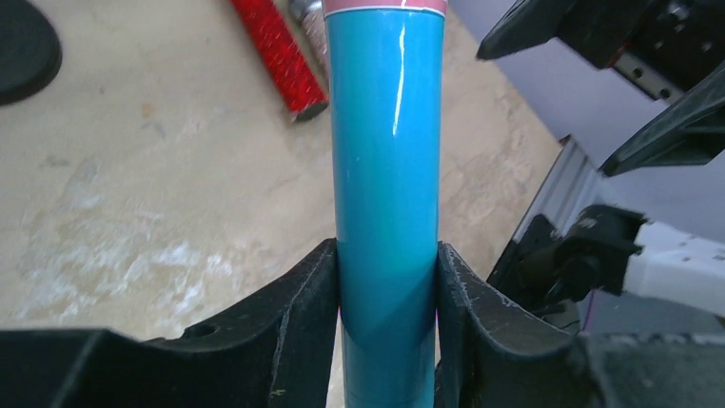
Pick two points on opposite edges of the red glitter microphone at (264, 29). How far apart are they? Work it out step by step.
Physical span ≈ 3.7 cm
Edges: (250, 38), (282, 19)
Span in the image = √((282 - 250)² + (38 - 19)²) = 37 px
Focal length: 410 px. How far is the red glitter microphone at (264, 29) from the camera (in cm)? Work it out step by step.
Distance from the camera = focal length × physical span / span in the image = 410 × 3.7 / 37 = 41.0 cm
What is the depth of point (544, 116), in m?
0.701
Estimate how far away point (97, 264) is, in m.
0.286
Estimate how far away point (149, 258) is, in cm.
30.5
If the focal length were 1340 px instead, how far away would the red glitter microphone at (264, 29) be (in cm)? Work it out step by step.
Distance from the camera = focal length × physical span / span in the image = 1340 × 3.7 / 37 = 134.0 cm
